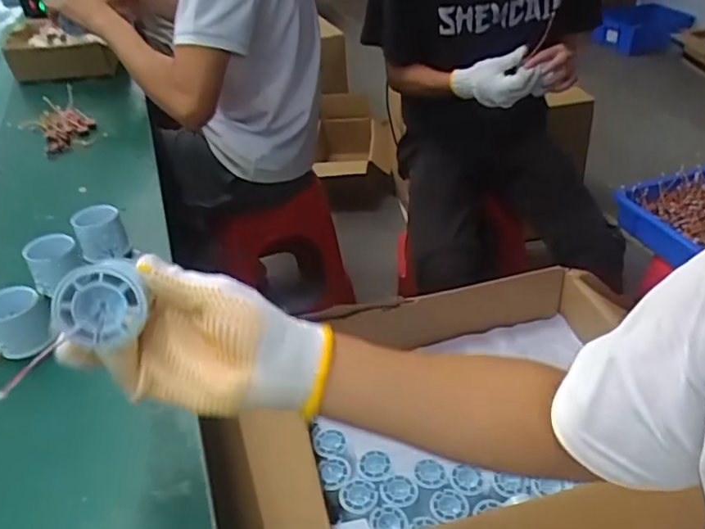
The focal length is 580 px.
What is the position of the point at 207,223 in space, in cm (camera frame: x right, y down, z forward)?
(-35.5, -10.0, 146.1)

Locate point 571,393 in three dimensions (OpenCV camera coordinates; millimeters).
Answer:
(151, 89, 391)

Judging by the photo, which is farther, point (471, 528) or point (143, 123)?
point (143, 123)

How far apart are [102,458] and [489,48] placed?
0.975 metres

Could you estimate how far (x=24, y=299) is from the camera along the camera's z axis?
2.059ft

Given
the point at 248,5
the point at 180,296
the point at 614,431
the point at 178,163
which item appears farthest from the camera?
the point at 178,163

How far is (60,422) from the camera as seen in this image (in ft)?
1.676

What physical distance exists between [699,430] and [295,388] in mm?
255

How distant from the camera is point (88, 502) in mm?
476

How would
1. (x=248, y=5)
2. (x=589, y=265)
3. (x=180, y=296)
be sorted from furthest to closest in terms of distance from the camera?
(x=589, y=265) > (x=248, y=5) > (x=180, y=296)

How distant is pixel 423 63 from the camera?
4.129 ft

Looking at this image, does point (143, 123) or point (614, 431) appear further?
point (143, 123)

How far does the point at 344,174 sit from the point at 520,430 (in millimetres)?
1864

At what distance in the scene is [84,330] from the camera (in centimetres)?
38.5

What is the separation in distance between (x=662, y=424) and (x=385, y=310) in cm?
77.1

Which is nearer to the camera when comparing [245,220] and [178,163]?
[178,163]

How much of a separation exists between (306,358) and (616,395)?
21.4cm

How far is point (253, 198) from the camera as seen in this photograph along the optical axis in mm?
1382

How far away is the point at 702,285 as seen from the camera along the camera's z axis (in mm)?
288

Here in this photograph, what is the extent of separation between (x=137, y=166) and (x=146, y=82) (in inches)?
6.67

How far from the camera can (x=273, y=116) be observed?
4.082 ft

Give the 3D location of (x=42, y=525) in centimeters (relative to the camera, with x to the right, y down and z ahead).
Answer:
(-23.4, 19.8, 45.8)

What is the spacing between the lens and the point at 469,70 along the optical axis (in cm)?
110.7
